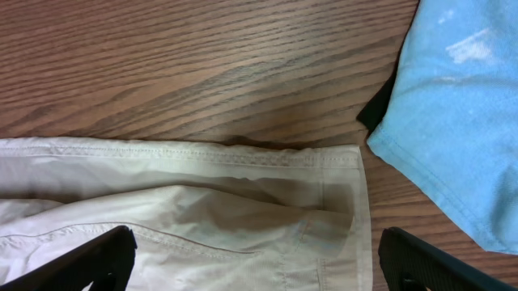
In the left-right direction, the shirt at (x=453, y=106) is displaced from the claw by 127 millimeters right.
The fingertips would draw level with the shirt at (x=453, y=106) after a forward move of 92 millimeters.
